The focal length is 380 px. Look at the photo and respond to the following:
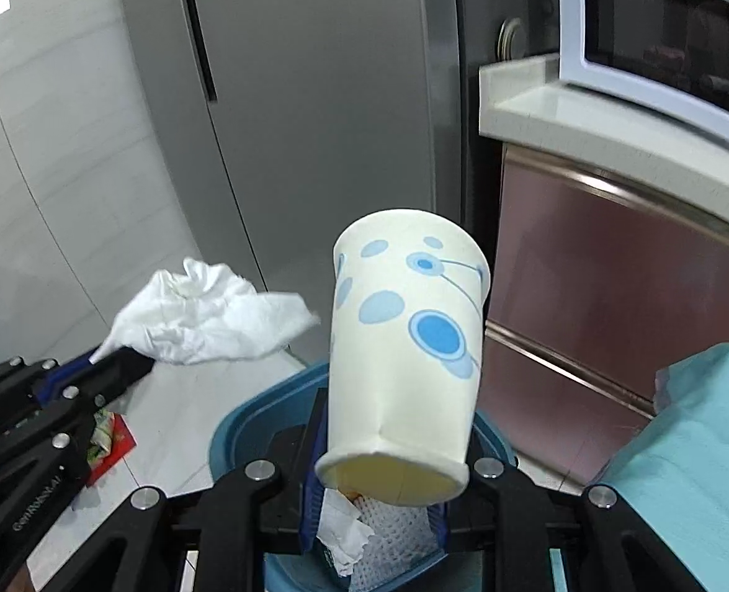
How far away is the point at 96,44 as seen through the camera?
0.68m

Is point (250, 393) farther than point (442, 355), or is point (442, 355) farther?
point (250, 393)

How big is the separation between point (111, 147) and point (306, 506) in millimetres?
1187

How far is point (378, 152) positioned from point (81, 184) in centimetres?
93.7

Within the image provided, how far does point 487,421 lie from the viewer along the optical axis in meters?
0.26

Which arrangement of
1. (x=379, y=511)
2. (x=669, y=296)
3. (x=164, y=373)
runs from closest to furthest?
(x=379, y=511), (x=669, y=296), (x=164, y=373)

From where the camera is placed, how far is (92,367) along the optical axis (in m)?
0.13

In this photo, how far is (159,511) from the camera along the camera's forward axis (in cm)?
5.7

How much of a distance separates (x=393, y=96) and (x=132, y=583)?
0.45 m

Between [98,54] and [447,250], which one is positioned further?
[98,54]

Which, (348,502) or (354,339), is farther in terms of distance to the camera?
(348,502)

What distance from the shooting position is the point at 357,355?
80 mm

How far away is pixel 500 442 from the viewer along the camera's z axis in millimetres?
247

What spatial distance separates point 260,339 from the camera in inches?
6.83

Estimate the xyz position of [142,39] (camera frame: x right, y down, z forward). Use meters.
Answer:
(-0.578, -0.670, 0.696)

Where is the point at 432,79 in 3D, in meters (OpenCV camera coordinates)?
(0.072, -0.232, 0.355)

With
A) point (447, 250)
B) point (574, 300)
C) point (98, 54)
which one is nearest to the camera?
point (447, 250)

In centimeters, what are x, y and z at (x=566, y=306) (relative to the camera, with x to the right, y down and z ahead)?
(29.4, 1.4, 49.8)

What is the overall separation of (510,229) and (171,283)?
453mm

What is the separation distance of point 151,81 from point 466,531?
44.32 inches

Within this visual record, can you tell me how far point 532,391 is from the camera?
0.64 meters

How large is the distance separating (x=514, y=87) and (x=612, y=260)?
0.26 meters

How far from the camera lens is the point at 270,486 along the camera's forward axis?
0.07 meters
